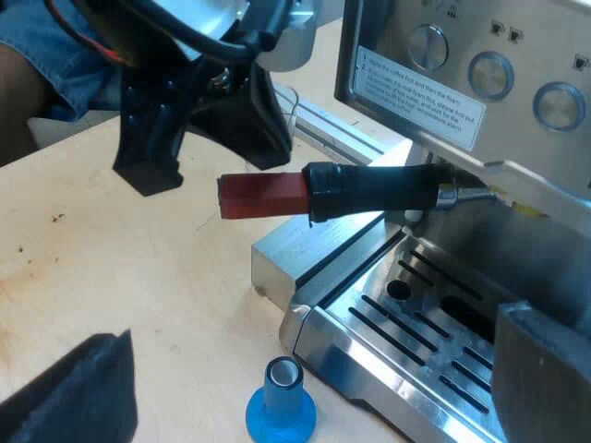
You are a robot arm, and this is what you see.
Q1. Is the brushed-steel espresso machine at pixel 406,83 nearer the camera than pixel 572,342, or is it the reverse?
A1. pixel 572,342

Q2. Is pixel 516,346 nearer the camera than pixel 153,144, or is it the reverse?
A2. pixel 516,346

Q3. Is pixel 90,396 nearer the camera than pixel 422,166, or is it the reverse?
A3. pixel 90,396

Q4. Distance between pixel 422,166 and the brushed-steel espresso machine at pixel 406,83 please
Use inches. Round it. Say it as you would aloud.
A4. three inches

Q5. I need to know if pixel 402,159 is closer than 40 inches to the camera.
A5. yep

